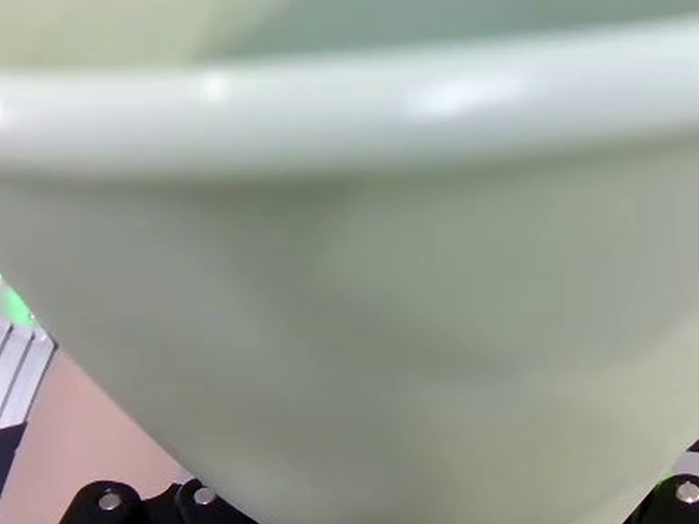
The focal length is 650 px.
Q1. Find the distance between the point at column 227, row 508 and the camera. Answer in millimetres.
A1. 98

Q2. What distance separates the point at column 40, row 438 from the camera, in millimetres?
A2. 395

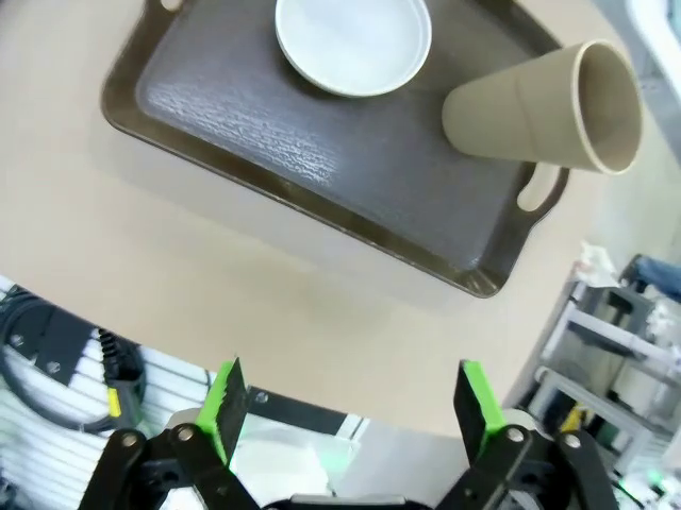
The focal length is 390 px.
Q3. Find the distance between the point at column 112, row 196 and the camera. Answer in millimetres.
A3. 260

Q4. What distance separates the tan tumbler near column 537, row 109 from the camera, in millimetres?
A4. 205

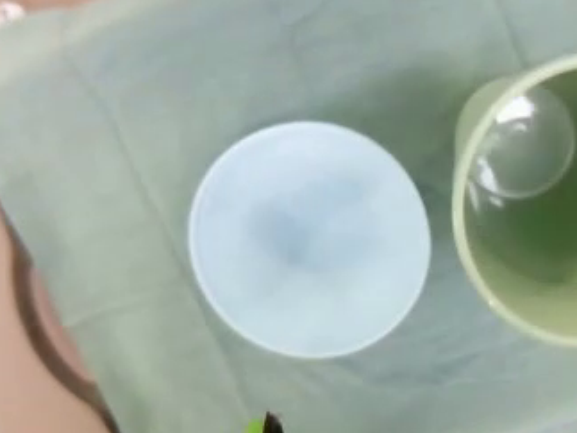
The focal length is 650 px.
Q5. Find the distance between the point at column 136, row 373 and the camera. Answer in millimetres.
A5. 373

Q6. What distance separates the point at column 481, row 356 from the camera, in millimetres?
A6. 328

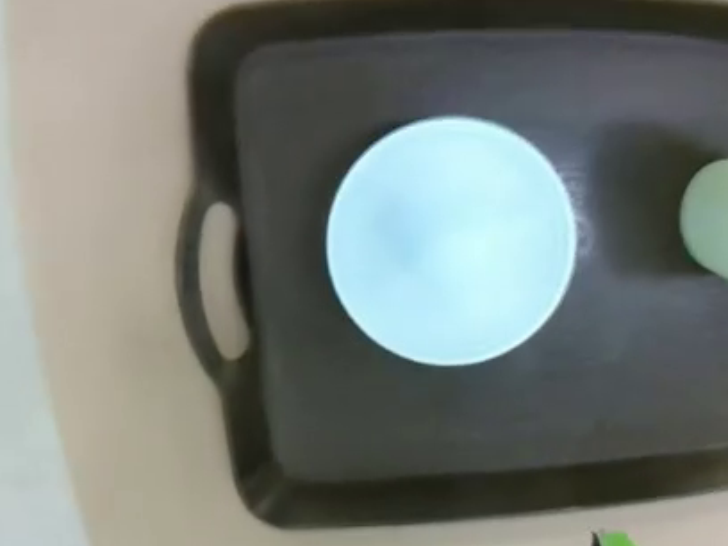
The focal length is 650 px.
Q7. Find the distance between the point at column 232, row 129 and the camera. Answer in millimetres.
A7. 334

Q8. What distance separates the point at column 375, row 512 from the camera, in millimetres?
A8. 365

